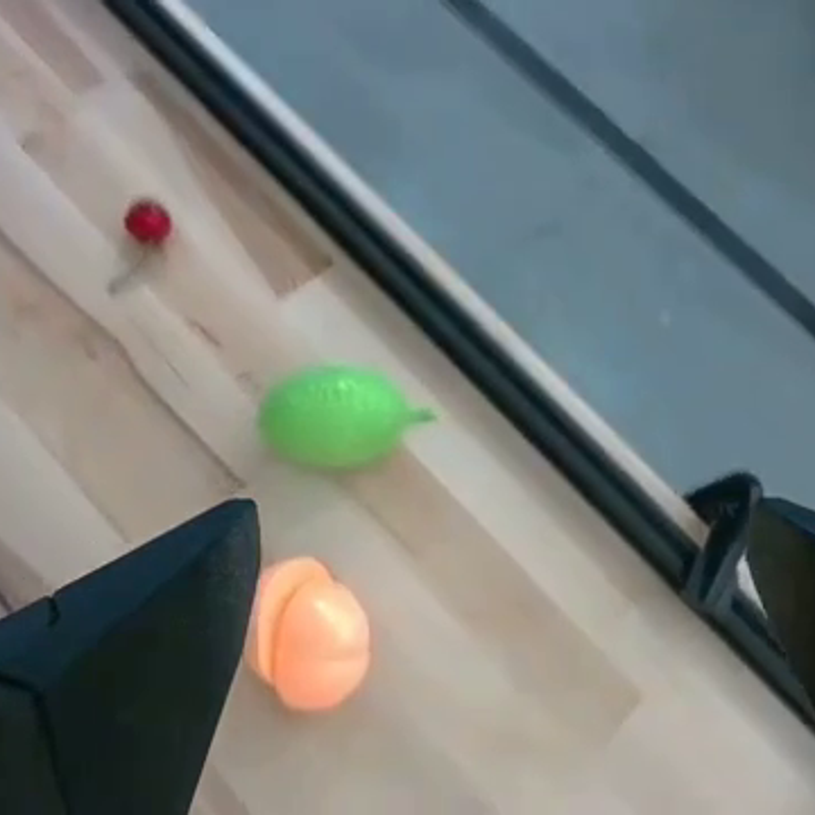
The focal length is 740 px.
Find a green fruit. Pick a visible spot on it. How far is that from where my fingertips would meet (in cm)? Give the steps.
Where the fingertips would meet: pixel (527, 531), depth ≈ 10.9 cm
Green fruit: pixel (336, 415), depth ≈ 33.9 cm
Ahead = object depth - fingertip depth = 33.9 - 10.9 = 23.0 cm
Right of the fingertips ≈ -6.5 cm
Down from the fingertips ≈ -1.4 cm
Distance = sqrt(ahead^2 + right^2 + down^2) = sqrt(23.0^2 + (-6.5)^2 + (-1.4)^2) = 23.9 cm
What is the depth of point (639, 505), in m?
0.39
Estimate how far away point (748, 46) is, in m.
1.97
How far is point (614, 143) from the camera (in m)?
1.71
